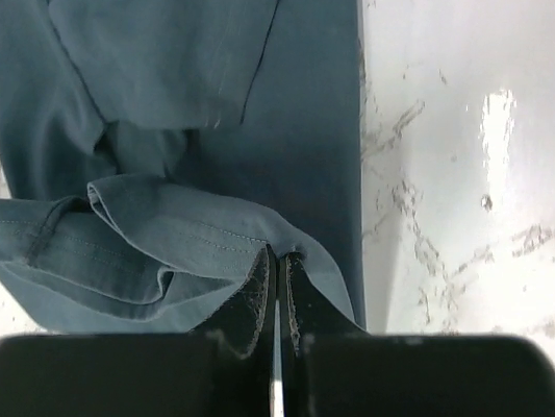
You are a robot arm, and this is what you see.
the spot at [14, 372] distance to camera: 33 millimetres
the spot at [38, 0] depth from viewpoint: 221 millimetres
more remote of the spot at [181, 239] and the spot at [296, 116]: the spot at [296, 116]
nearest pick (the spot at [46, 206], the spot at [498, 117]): the spot at [498, 117]
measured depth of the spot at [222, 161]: 228 millimetres
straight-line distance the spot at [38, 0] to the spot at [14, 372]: 252 millimetres
